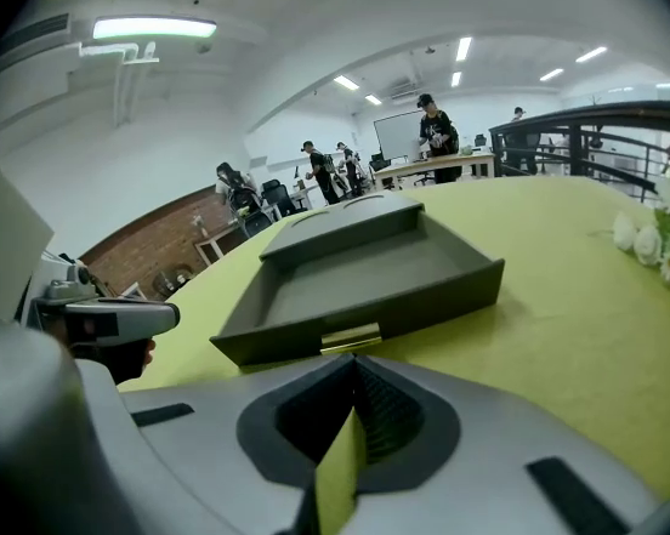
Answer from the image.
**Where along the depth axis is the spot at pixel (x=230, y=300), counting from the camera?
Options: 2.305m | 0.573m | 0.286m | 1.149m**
0.286m

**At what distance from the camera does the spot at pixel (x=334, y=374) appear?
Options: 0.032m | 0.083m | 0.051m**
0.083m

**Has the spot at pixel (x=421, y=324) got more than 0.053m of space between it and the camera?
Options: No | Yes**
Yes

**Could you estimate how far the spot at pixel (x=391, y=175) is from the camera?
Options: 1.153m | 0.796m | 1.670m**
1.670m

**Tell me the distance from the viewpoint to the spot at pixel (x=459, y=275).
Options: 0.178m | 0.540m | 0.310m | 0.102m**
0.102m

